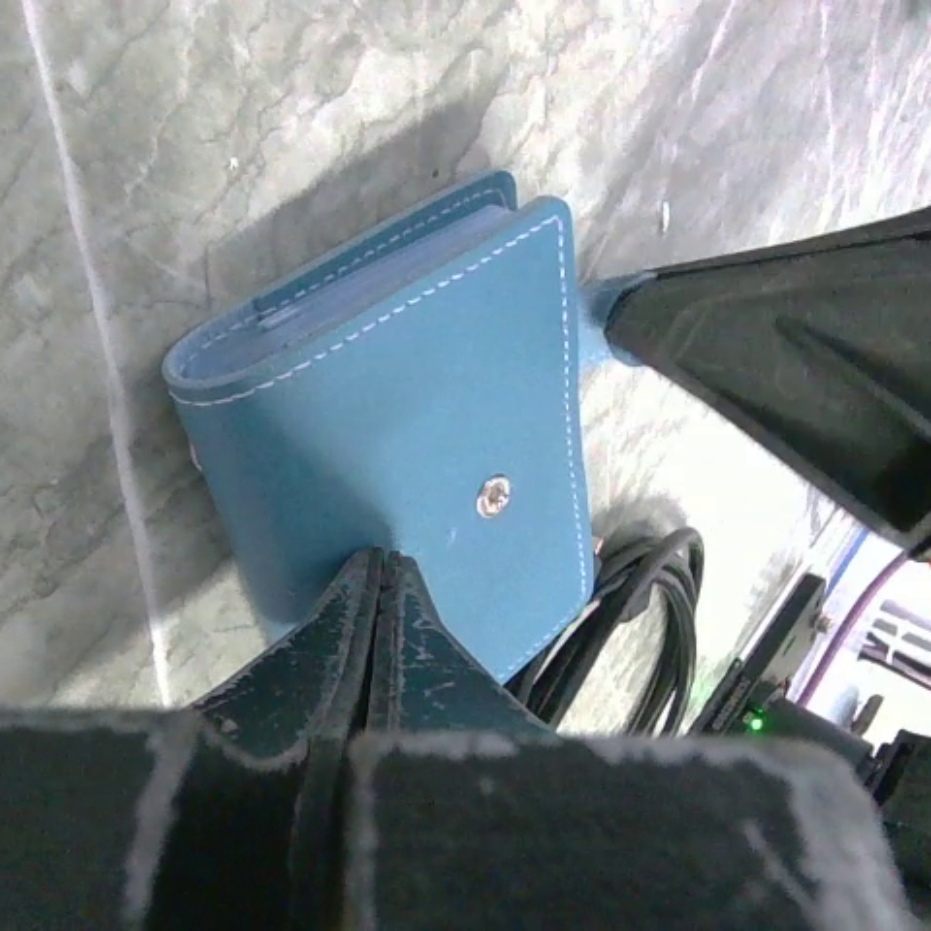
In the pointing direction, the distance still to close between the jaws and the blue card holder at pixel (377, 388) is 0.011 meters.
